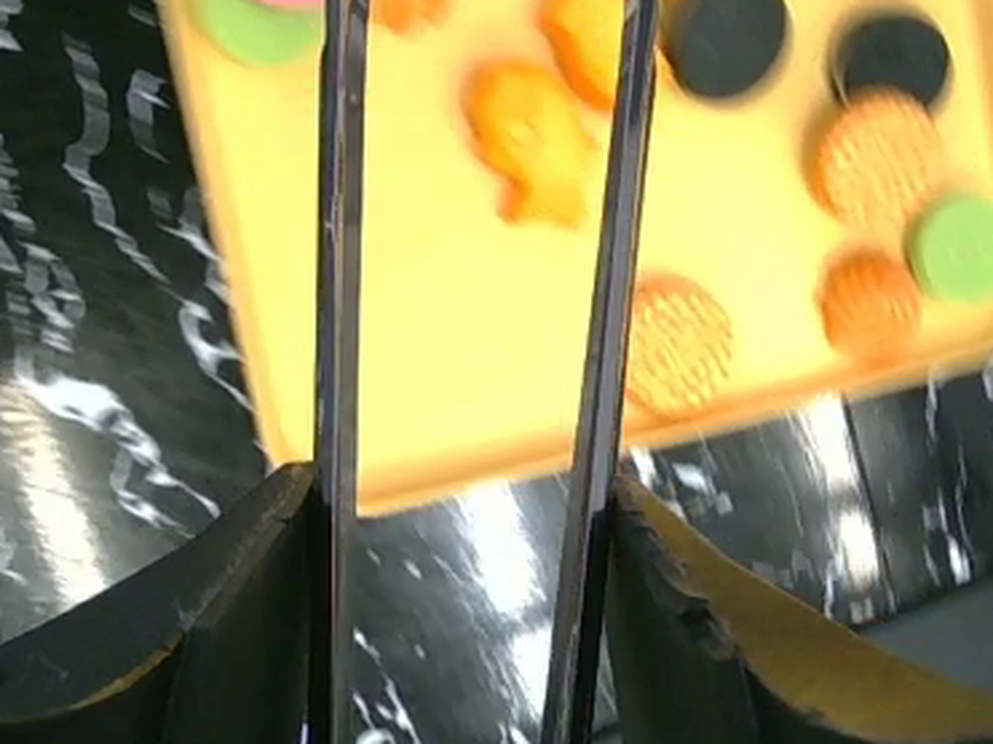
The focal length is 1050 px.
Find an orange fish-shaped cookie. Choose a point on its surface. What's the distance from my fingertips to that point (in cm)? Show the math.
Where the fingertips would meet: at (464, 490), depth ~ 14.9 cm
Orange fish-shaped cookie: at (523, 116), depth ~ 35.5 cm
Forward = object depth - fingertip depth = 35.5 - 14.9 = 20.6 cm
Right of the fingertips ~ 1.7 cm
Down from the fingertips ~ -10.0 cm
Straight-line distance = sqrt(forward**2 + right**2 + down**2) = sqrt(20.6**2 + 1.7**2 + (-10.0)**2) = 23.0 cm
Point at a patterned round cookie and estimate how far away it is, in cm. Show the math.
Position in the image: (678, 330)
Edge pixels: (679, 276), (679, 416)
Span in pixels = 416 - 276 = 140 px
Actual span ~ 5.0 cm
Distance from the camera = focal length * actual span / span in pixels = 1050 * 5.0 / 140 = 37.5 cm
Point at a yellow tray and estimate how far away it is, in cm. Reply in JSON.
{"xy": [477, 298], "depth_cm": 37.0}
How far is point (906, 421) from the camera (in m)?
0.414
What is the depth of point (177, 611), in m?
0.090
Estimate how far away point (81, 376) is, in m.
0.344
